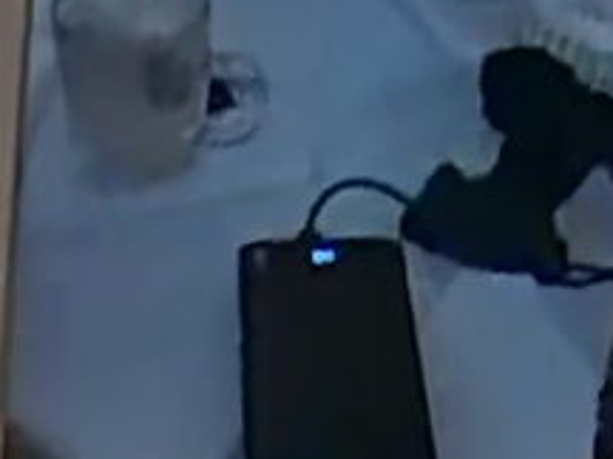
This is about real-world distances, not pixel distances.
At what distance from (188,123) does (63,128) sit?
6.2cm

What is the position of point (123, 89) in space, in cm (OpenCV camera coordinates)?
(-8.9, -6.9, 87.5)

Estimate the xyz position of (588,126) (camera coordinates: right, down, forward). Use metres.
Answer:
(0.140, -0.051, 0.907)

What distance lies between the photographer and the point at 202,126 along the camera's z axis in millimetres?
887

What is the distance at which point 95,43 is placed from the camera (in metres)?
0.869

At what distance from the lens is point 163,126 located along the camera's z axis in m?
0.884

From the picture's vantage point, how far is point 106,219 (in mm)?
851

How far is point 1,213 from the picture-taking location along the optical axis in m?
0.839

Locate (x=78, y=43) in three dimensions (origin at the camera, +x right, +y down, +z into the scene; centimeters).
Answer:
(-11.1, -9.0, 86.6)

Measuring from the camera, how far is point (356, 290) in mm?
803

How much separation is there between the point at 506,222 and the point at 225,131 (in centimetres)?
14.4

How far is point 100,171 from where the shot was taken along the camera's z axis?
87.2cm

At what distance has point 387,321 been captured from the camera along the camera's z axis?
31.81 inches

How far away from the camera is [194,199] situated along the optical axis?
87.1 cm

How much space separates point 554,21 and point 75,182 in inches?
10.08

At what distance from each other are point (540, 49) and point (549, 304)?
5.75 inches

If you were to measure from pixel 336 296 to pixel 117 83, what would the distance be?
0.537ft

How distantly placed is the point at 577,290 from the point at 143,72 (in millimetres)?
234
